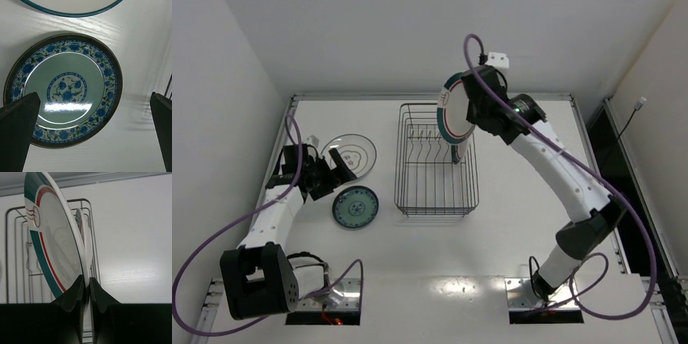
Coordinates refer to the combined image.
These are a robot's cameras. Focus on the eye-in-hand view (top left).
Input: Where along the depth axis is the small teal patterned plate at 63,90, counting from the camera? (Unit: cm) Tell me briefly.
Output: Looks like 24.9 centimetres.
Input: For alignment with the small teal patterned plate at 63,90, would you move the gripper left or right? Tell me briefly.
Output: Going by the photo, left.
